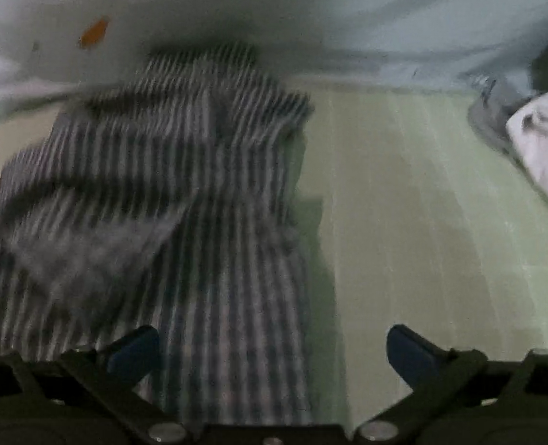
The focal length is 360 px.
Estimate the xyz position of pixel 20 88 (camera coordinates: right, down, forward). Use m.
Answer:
(-0.420, -0.227, 0.456)

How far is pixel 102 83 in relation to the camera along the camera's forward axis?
1.540ft

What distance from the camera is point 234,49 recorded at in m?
0.431

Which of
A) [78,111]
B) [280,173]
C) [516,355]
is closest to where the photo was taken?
[516,355]

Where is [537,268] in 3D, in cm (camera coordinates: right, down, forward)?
(20.4, 3.4, 22.2)

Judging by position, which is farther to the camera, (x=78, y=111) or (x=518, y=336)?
(x=78, y=111)

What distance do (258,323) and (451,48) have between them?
426 mm

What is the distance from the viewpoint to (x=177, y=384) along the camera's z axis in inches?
6.78

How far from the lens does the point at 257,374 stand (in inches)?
6.99

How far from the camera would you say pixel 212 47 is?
1.427 ft

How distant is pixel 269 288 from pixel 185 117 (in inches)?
8.57

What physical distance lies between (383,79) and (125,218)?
0.370 meters

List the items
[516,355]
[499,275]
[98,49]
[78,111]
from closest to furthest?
1. [516,355]
2. [499,275]
3. [78,111]
4. [98,49]

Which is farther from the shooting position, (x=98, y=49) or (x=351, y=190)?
(x=98, y=49)

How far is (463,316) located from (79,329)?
23.6cm

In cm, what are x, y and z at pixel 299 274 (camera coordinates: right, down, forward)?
(1.6, 3.2, 22.1)

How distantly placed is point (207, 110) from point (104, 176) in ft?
0.467

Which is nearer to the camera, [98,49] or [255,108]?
[255,108]

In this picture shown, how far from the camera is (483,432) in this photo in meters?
0.047

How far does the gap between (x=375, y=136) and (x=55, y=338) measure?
33.1cm

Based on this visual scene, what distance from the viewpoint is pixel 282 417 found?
0.161 m

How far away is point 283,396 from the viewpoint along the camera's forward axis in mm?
168

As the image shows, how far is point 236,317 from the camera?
0.202 meters
